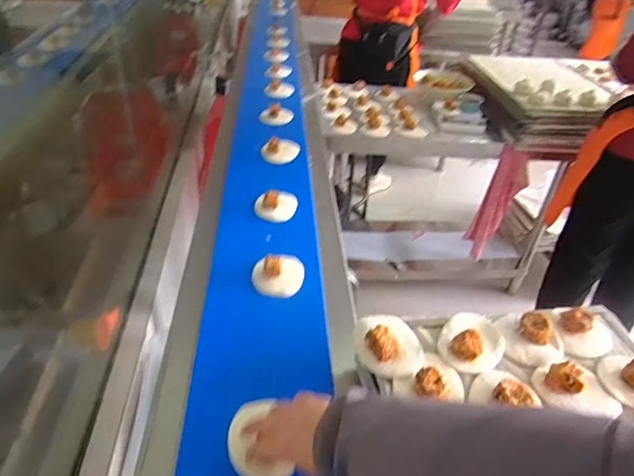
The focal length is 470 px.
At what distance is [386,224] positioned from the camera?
2297mm

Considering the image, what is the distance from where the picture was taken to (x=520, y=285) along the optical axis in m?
2.029

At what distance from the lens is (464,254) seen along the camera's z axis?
2.149m

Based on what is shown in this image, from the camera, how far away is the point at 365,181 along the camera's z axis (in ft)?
8.135

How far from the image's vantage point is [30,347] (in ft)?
4.015

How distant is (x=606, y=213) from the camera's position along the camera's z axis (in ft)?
5.013

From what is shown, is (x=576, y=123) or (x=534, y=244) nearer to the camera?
(x=576, y=123)

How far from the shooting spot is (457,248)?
7.116 feet

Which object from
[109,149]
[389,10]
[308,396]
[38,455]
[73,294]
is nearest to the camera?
[308,396]

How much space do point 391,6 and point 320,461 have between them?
79.36 inches

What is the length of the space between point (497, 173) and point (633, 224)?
45.3cm

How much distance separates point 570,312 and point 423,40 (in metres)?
2.196

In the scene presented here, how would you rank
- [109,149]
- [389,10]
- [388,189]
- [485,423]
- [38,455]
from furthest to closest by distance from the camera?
1. [388,189]
2. [109,149]
3. [389,10]
4. [38,455]
5. [485,423]

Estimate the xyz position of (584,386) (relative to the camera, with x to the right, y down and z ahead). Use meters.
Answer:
(0.334, 0.186, 0.578)

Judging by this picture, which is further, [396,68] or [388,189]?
[388,189]

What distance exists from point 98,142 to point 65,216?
399mm

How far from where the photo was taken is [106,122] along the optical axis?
2.321 meters

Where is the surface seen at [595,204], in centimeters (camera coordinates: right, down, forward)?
(91.3, -11.1, 152.0)

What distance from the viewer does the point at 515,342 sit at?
2.157 feet

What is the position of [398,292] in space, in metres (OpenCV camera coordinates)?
(0.348, 0.230, 1.974)

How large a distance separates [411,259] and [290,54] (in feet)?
3.376

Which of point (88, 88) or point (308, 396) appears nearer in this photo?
point (308, 396)

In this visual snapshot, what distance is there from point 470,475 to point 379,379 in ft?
0.910
